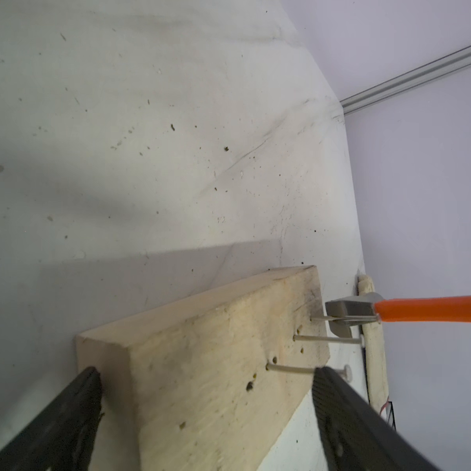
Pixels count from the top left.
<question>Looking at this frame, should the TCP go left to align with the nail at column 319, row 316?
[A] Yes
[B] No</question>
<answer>[B]</answer>
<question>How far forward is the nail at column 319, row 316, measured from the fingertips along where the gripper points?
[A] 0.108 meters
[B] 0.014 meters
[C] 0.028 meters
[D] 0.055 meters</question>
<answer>[A]</answer>
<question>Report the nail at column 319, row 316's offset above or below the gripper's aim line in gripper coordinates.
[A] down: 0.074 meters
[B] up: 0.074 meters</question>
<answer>[A]</answer>
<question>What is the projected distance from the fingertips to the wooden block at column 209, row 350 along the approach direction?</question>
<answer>0.018 meters.</answer>
